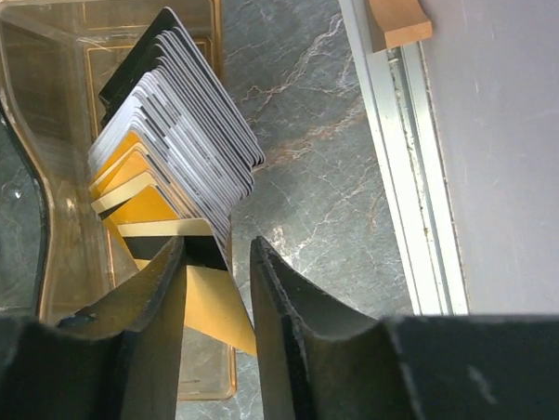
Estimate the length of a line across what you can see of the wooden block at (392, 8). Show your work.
Actual size ≈ 2.6 cm
Edge pixels: (368, 13), (418, 4)
Size in the image = √((418 − 368)² + (13 − 4)²) = 51 px
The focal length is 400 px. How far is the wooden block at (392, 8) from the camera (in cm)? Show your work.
Depth = focal length × actual size / size in the image = 400 × 2.6 / 51 = 20.4 cm
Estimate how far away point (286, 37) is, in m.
0.193
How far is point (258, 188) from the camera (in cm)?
21.1
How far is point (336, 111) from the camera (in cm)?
20.0
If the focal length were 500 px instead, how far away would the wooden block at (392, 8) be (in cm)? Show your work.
Depth = focal length × actual size / size in the image = 500 × 2.6 / 51 = 25.5 cm
